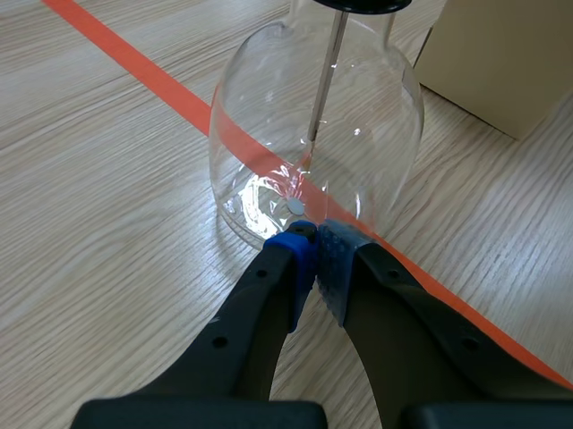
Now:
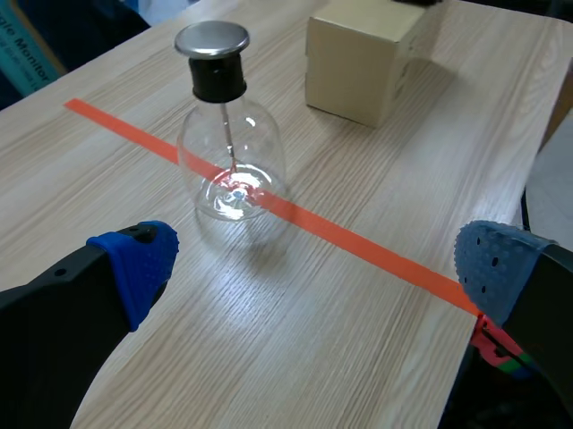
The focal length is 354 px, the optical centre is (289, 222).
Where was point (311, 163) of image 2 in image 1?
[418, 175]
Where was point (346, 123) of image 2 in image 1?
[470, 122]
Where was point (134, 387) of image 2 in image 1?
out of view
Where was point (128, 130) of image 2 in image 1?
[130, 56]
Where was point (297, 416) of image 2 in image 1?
out of view
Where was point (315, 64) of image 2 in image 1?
[457, 14]
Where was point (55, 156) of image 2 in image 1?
[0, 71]
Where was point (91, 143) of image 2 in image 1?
[66, 63]
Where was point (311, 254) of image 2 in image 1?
hidden
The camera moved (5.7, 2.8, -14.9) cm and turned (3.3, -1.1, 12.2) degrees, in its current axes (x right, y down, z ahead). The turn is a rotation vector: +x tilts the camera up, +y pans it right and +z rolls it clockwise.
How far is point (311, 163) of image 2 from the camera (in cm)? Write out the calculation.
Match in image 1: (418, 175)
Lens distortion: small
Without the rotation = (418, 175) rotated by (-3.3, 1.1, -12.2) degrees = (414, 168)
Parallax in x = 414 - 311 = 103 px
Pixels from centre = 414 - 289 = 125 px
Depth = (focal length * move right - pixels from centre * move ahead) / parallax = (354 * 5.7 - 125 * (-14.9)) / 103 = (2017.8 - (-1862.5)) / 103 = 3880.3 / 103 = 37.7 cm
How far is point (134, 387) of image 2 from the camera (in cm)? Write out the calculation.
Match in image 1: out of view, so can't triangulate
Depth by eye ≈ 24.8 cm
